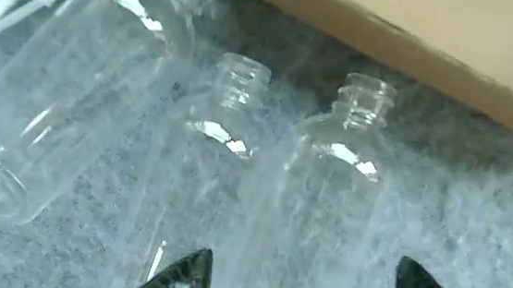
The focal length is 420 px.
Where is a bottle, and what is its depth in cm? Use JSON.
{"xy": [293, 263], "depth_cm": 16.9}
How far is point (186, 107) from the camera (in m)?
0.166
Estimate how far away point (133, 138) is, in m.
0.168
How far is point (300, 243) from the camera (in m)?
0.168
